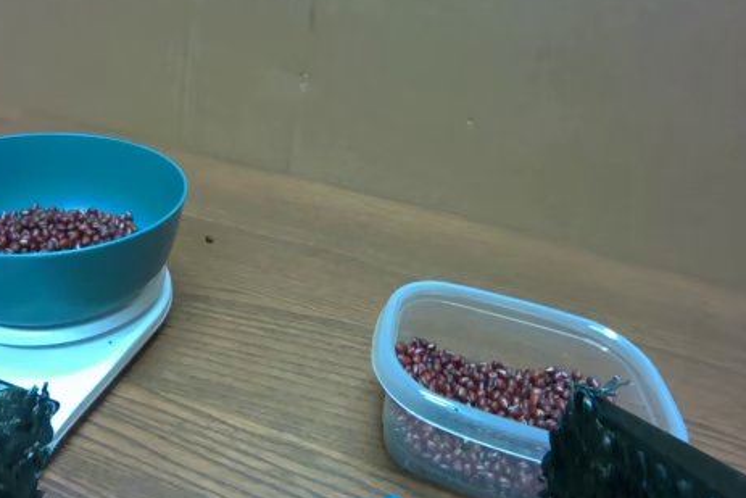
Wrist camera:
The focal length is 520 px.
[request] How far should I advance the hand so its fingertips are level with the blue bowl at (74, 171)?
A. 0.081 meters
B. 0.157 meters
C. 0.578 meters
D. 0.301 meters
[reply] D
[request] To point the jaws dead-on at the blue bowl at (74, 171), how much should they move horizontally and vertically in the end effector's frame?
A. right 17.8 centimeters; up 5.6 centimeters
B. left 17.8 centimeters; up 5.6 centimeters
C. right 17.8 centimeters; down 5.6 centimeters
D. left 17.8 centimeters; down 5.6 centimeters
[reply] D
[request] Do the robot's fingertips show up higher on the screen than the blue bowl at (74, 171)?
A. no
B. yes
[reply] A
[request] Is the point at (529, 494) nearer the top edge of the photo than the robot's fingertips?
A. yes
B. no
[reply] B
